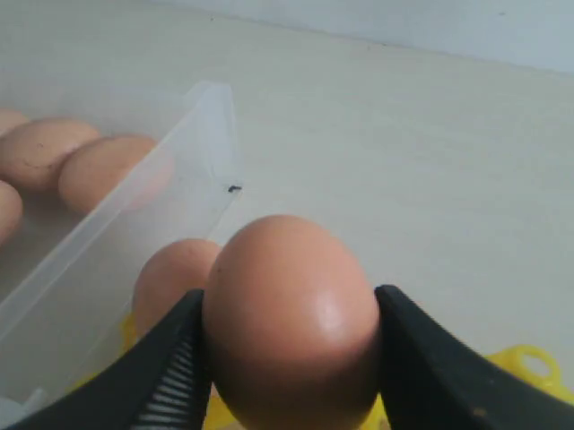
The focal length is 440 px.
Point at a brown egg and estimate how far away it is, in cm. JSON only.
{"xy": [291, 326], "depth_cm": 8.8}
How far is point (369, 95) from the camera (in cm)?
35.7
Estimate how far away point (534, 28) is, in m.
0.361
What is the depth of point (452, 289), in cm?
22.6
